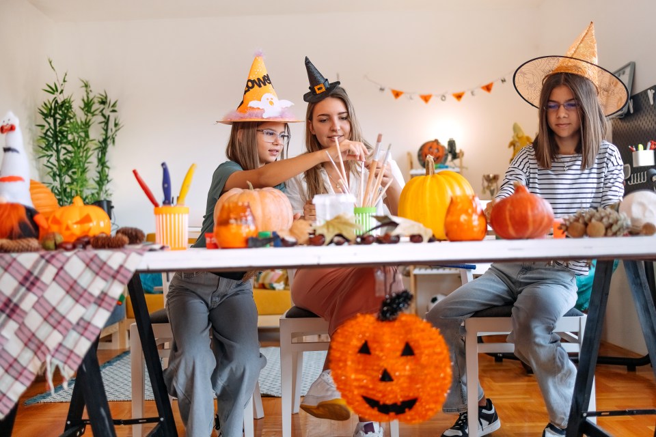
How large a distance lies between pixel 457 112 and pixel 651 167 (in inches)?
91.3

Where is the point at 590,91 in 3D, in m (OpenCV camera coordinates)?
(0.87, -0.42, 1.94)

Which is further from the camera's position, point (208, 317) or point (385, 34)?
point (385, 34)

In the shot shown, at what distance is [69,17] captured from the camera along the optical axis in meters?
5.27

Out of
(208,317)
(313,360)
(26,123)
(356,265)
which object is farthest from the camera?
(26,123)

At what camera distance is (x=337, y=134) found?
2.07 metres

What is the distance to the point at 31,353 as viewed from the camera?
3.32ft

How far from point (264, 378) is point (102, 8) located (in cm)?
368

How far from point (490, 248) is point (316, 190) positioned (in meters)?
1.08

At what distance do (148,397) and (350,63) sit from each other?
11.5ft

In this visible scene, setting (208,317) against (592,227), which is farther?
(208,317)

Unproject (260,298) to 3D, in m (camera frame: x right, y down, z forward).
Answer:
(-0.50, 0.60, 4.34)

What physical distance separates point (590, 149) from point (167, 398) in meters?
1.51

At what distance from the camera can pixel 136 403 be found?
1.88m

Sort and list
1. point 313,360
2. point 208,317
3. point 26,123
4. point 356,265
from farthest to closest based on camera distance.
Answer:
point 26,123, point 313,360, point 208,317, point 356,265

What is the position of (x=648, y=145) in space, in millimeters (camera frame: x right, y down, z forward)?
(1669, -379, 3039)

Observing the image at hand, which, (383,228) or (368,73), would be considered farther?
(368,73)

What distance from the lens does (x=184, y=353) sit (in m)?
1.57

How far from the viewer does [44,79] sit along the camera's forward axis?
5.11 m

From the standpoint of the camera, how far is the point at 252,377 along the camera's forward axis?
169 cm

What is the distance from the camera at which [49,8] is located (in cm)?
505

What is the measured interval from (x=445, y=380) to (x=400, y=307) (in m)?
0.14

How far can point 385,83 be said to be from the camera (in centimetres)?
523
